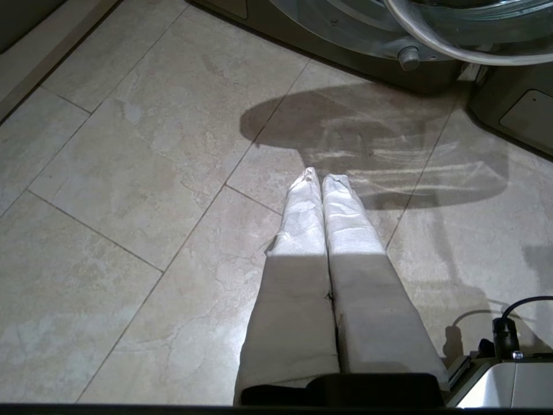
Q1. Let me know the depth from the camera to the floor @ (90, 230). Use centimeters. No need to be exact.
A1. around 72 centimeters

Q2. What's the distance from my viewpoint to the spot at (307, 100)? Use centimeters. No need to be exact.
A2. around 82 centimeters

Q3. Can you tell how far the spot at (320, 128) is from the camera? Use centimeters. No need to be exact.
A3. around 79 centimeters

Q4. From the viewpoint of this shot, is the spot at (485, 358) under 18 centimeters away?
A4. no

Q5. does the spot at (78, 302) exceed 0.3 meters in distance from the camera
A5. yes

